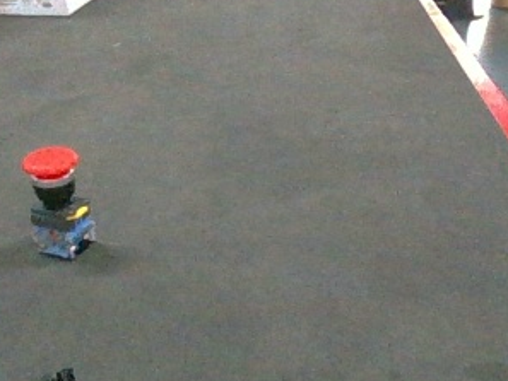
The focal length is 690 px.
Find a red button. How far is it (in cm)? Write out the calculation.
Pixel: (53, 161)
Endpoints: (23, 164), (77, 164)
Size in pixels = 77 - 23 = 54 px
Actual size ≈ 3.8 cm
Distance from the camera = focal length · actual size / size in pixels = 690 · 3.8 / 54 = 48.6 cm
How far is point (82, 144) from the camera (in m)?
0.71
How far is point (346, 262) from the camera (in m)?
0.52
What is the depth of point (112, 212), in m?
0.58
